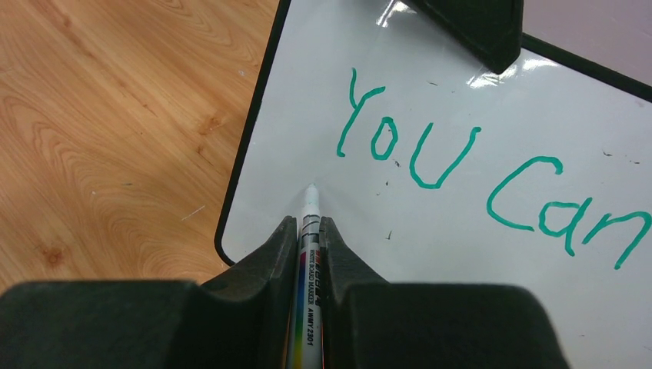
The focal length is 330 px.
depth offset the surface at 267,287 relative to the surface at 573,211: -101 mm
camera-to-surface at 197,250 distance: 272 mm
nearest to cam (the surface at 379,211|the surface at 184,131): The surface at 379,211
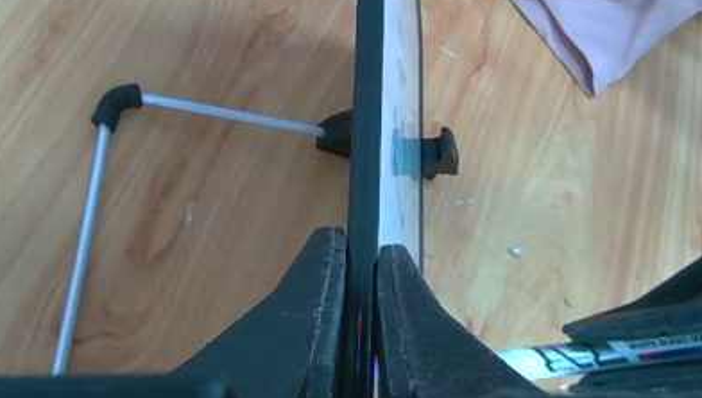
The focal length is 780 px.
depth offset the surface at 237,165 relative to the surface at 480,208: -54 mm
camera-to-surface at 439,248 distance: 387 mm
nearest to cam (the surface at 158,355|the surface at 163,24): The surface at 158,355
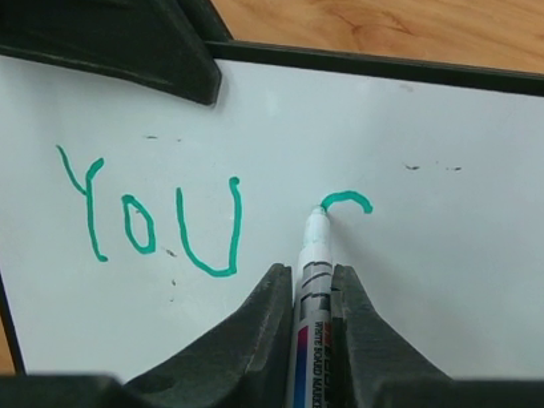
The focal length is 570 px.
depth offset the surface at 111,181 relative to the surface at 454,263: 35 mm
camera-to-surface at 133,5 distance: 173 mm
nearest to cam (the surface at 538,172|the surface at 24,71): The surface at 538,172
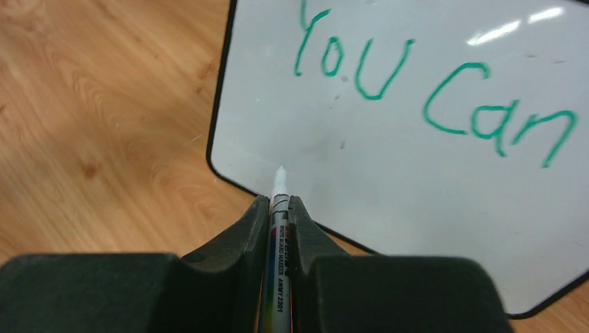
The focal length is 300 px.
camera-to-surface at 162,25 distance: 386 mm
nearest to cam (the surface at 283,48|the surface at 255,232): The surface at 255,232
